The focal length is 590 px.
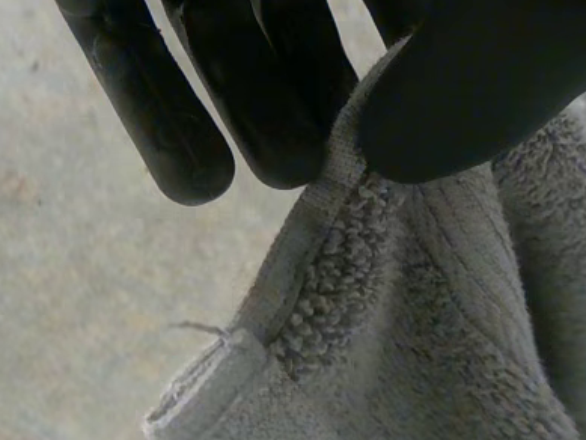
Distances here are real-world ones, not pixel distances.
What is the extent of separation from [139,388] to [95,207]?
0.224m

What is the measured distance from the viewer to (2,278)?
2.326ft

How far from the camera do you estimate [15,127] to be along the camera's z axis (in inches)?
28.03

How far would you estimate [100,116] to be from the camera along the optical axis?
2.402ft

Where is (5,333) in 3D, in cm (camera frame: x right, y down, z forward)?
(-32.4, 12.8, 71.0)

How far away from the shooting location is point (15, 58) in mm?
712

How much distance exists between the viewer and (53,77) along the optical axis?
72.1 cm

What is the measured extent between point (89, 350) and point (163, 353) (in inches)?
3.31

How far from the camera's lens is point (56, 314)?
722 millimetres

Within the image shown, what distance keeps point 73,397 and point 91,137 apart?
305mm

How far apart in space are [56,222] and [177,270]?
14.9cm

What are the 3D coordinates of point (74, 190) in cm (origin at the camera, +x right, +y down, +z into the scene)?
(-25.6, -3.6, 72.6)

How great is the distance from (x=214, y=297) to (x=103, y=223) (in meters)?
0.161

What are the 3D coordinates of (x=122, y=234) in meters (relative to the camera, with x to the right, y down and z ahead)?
(-0.203, 0.017, 0.738)

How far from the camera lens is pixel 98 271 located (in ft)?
2.402

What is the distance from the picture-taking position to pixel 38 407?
718mm

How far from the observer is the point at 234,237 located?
77.0cm

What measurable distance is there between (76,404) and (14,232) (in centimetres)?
21.2
